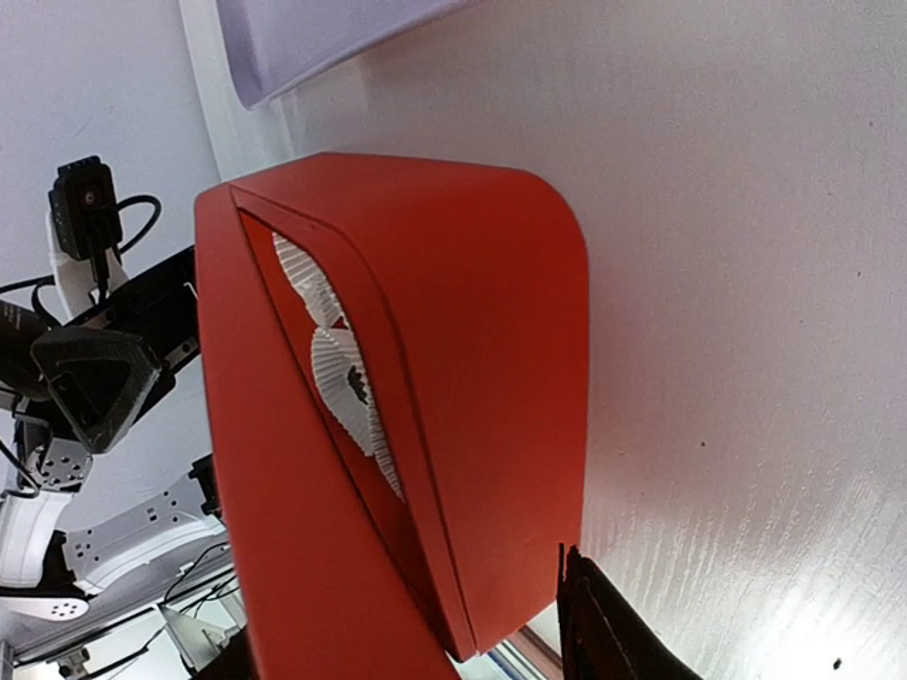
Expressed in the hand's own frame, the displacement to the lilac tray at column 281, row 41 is 8.1cm left, 13.3cm up and 19.6cm forward.
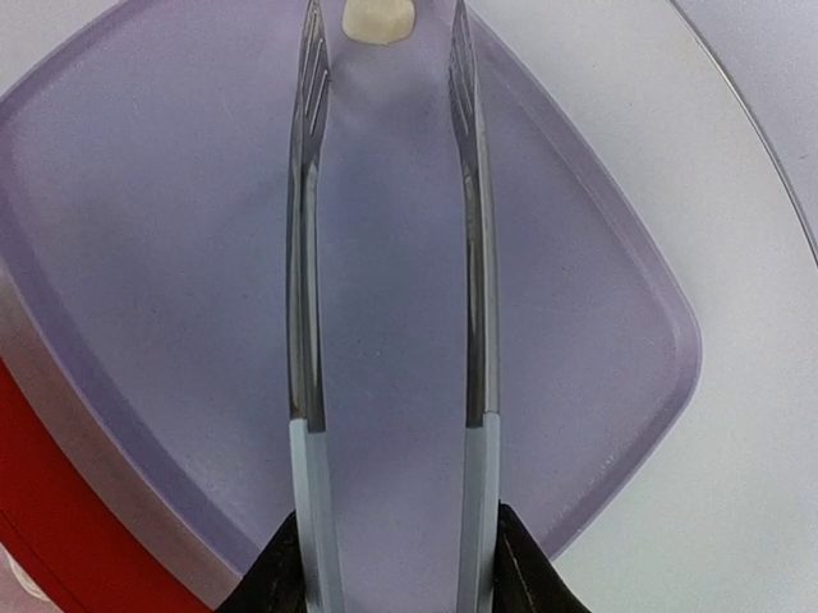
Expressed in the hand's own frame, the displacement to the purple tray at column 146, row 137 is 9.8cm left, 8.4cm up and 10.1cm forward.
